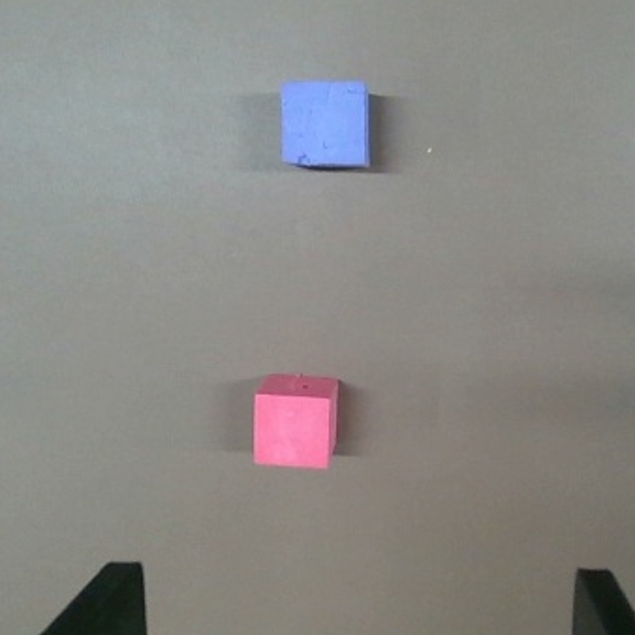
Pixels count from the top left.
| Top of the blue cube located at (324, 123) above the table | 5.8 cm |
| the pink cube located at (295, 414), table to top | 5.9 cm |
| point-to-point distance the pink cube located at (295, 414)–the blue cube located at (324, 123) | 22.3 cm |
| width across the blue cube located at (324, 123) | 6.2 cm |
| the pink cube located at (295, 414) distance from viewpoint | 57.6 cm |
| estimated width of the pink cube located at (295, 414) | 6.3 cm |
